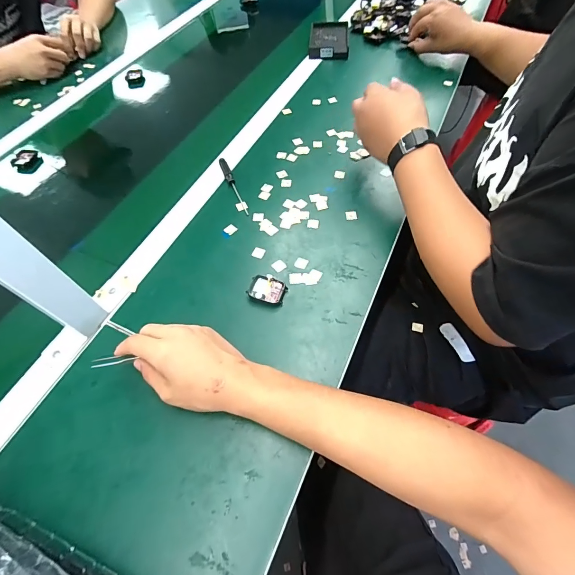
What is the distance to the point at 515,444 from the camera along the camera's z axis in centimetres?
107.0

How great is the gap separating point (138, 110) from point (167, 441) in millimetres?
1525

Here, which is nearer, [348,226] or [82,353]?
[82,353]

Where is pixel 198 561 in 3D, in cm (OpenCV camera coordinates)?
(-7.9, 24.4, 29.1)

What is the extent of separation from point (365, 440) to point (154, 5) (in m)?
1.400

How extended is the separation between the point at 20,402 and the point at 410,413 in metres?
0.419

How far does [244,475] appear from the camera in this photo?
12.78 inches

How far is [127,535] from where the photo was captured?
1.011ft

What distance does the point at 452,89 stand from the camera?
0.660 metres

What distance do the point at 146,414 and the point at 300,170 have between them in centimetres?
42.6

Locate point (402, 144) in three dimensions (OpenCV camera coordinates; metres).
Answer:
(0.139, -0.174, 0.397)

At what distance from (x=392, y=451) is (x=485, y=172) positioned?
33.2 centimetres

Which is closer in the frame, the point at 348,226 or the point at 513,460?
the point at 513,460

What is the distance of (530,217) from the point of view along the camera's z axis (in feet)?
0.925

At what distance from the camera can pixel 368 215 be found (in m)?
0.488

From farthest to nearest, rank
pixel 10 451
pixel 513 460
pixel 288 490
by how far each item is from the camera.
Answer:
pixel 10 451
pixel 288 490
pixel 513 460

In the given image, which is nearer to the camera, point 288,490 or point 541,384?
point 288,490

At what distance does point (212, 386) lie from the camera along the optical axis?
0.321 metres

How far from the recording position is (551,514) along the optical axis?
21.3 centimetres

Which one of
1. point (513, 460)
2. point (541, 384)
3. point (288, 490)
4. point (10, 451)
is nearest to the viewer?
point (513, 460)

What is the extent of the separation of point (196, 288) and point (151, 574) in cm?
29.8

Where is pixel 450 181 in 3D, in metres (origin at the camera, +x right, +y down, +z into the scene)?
(0.191, -0.124, 0.383)

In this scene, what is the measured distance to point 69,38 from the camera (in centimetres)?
78.8
